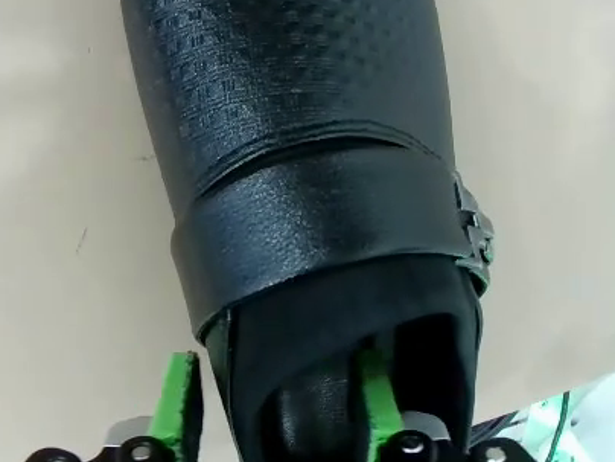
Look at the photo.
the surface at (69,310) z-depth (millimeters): 183
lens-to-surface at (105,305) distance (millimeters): 186
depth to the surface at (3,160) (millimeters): 158
